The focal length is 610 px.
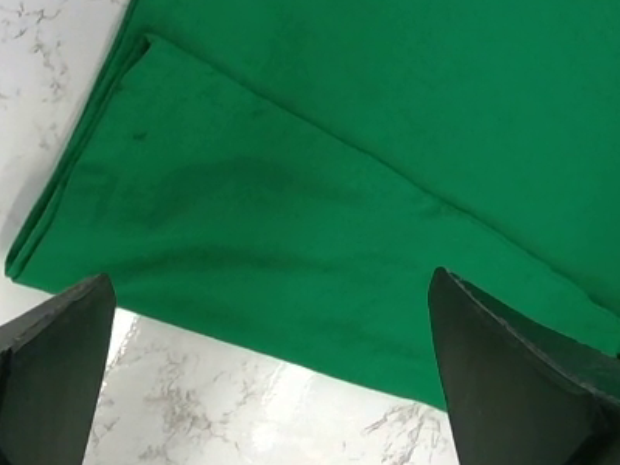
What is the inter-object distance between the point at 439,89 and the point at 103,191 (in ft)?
0.604

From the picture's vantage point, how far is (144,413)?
0.993ft

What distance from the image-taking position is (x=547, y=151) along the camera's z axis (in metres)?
0.377

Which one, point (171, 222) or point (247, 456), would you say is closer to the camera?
point (171, 222)

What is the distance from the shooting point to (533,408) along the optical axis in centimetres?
9.2

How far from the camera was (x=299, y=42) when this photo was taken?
28.4 centimetres

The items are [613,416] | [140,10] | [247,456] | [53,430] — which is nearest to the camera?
[613,416]

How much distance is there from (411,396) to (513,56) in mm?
210

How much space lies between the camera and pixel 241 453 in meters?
0.338

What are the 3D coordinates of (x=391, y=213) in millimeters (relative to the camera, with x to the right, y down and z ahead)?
(44, -11, 334)

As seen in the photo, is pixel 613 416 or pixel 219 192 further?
pixel 219 192

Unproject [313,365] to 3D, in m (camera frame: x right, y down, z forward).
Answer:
(0.002, 0.073, 0.340)

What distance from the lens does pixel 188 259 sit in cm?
28.6

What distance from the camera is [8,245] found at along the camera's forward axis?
0.821ft

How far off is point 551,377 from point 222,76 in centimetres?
21.8

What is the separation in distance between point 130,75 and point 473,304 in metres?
0.188

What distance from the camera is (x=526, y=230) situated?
1.271ft

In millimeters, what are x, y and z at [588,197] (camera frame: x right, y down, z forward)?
(182, -23, 405)

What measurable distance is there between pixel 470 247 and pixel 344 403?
4.67 inches

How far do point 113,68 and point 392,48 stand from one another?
141 millimetres

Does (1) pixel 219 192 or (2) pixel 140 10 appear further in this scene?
(1) pixel 219 192

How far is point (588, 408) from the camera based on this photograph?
2.99 inches

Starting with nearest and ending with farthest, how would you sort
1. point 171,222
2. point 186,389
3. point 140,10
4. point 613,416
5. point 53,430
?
point 613,416
point 53,430
point 140,10
point 171,222
point 186,389
